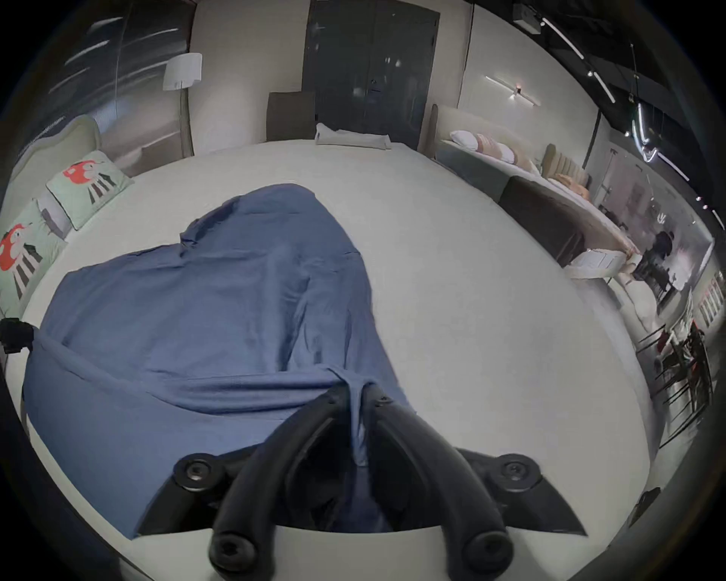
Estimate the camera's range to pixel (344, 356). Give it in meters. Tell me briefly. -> Looks like 0.136 m.
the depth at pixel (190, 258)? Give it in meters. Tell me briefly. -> 0.182 m or so.
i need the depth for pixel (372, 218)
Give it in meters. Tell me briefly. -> Depth: 0.300 m.
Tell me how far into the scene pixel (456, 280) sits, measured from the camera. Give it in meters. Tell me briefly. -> Roughly 0.226 m.
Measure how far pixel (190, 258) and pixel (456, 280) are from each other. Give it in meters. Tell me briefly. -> Around 0.295 m.
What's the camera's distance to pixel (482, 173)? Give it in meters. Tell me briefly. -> Roughly 1.459 m from the viewpoint.
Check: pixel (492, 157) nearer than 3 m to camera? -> Yes.
